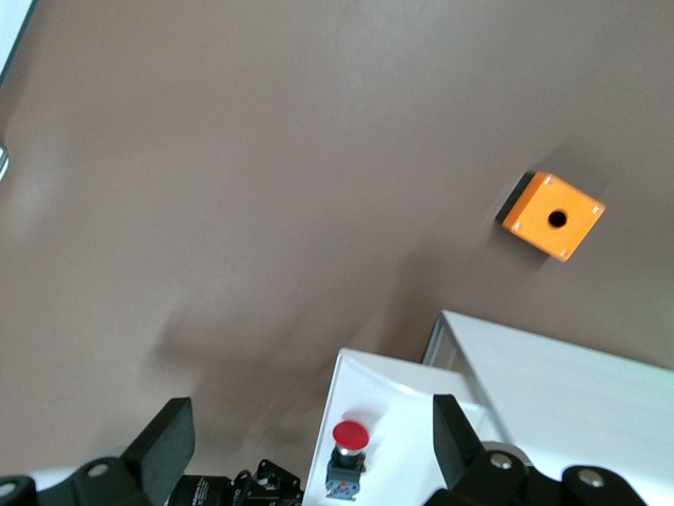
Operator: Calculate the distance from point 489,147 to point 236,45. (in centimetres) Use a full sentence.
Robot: Point 489,147 and point 236,45 are 32.7 cm apart.
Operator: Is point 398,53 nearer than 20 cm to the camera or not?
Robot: nope
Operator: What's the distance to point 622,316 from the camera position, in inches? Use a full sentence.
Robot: In camera coordinates, point 622,316 has a depth of 21.6 in.
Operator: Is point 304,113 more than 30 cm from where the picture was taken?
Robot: yep
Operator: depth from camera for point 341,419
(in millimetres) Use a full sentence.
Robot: Seen from the camera, point 341,419 lies at a depth of 416 mm.
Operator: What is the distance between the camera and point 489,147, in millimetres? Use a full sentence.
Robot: Along the camera's viewing axis, point 489,147 is 496 mm out.
